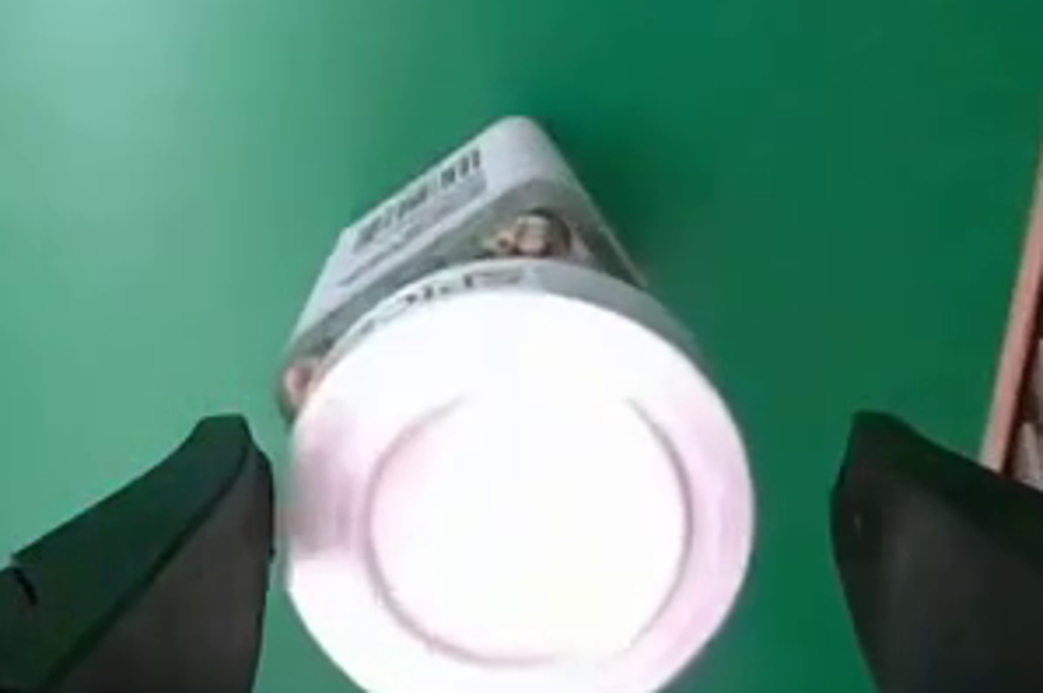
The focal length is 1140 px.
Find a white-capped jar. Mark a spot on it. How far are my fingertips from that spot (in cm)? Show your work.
Where the fingertips would meet: at (550, 478), depth ≈ 11.0 cm
White-capped jar: at (523, 477), depth ≈ 10.1 cm
Ahead = object depth − fingertip depth = 10.1 − 11.0 = -0.9 cm
Right of the fingertips ≈ -0.3 cm
Down from the fingertips ≈ -0.1 cm
Distance = √(ahead² + right² + down²) = √((-0.9)² + (-0.3)² + (-0.1)²) = 1.0 cm
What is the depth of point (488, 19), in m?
0.200
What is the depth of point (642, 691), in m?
0.106
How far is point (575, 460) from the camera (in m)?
0.100
